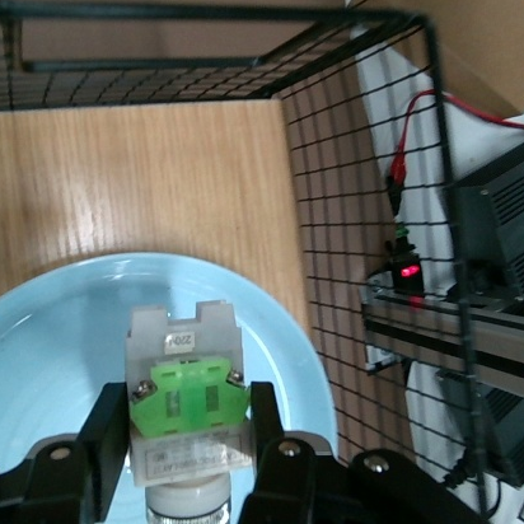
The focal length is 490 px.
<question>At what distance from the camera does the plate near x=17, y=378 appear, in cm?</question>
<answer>~18.9 centimetres</answer>
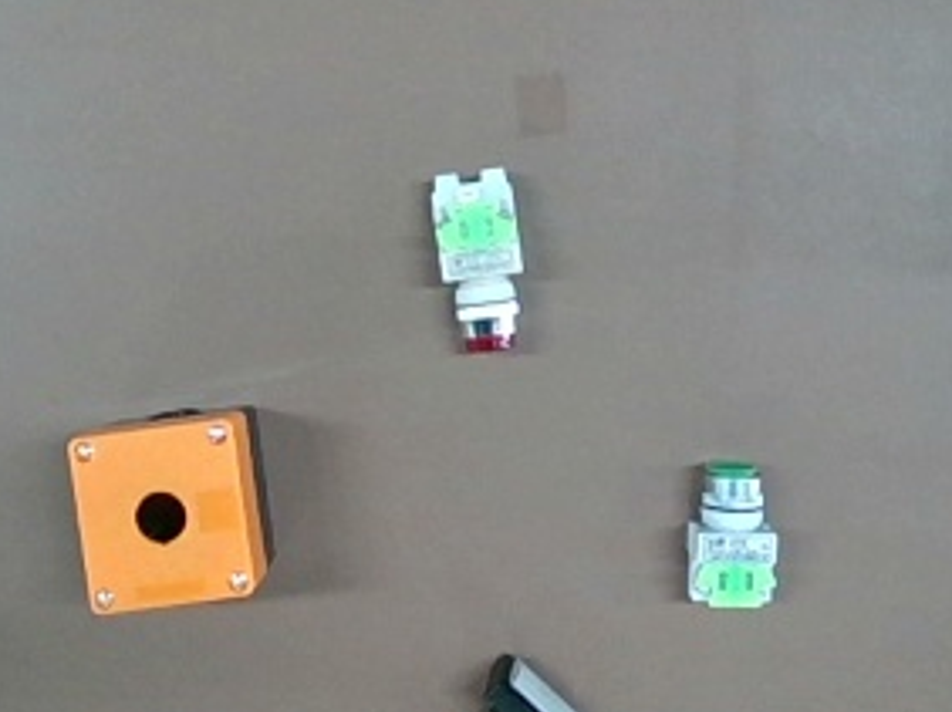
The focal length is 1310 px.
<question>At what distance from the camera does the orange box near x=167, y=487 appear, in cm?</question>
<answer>~55.6 centimetres</answer>
